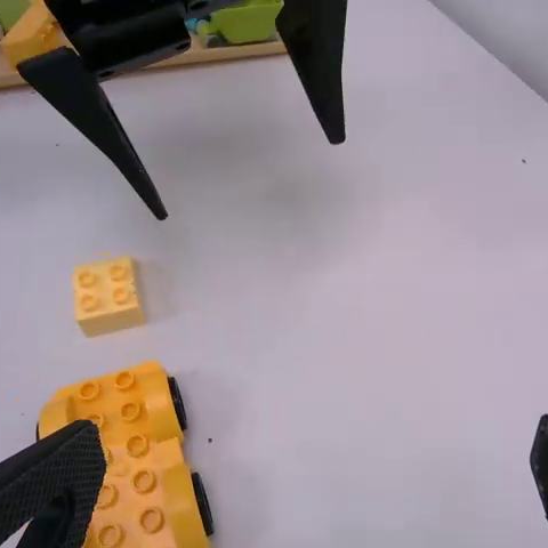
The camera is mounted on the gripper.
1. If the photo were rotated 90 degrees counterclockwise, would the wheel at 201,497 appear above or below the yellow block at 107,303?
Above.
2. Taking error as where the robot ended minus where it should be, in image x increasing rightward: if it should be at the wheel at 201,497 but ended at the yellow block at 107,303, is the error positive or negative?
Negative.
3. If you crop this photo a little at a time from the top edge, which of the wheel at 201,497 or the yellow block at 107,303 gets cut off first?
The yellow block.
